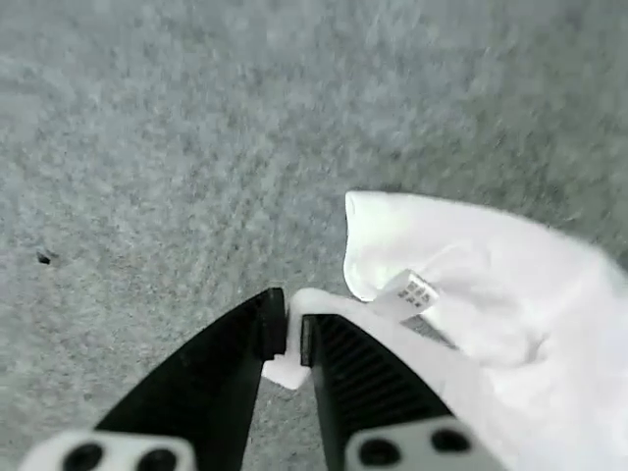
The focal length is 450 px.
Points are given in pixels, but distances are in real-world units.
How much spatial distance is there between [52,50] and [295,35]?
98mm

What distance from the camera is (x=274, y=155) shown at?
0.619 feet

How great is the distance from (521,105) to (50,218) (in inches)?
8.08

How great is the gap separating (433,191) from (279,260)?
0.074 metres

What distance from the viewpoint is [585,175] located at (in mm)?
191

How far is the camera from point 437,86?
0.601 ft

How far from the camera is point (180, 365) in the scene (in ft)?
0.321

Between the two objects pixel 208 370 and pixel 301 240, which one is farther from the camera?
pixel 301 240

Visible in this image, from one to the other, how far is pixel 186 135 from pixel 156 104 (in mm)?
17

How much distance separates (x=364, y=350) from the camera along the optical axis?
0.106 meters

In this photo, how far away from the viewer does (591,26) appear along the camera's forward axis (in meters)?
0.178

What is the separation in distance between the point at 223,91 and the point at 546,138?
13.6 cm

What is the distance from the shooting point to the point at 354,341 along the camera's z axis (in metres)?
0.110

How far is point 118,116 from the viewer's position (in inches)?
7.30

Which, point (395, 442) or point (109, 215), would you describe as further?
point (109, 215)

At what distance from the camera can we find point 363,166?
190mm

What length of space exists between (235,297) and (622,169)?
17.7 cm

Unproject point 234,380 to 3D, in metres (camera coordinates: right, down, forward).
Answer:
(-0.015, 0.032, 0.095)

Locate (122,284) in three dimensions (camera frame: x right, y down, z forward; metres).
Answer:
(-0.081, 0.024, 0.201)

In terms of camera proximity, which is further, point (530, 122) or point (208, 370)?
point (530, 122)

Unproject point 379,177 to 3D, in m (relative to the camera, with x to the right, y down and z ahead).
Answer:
(0.033, -0.023, 0.191)
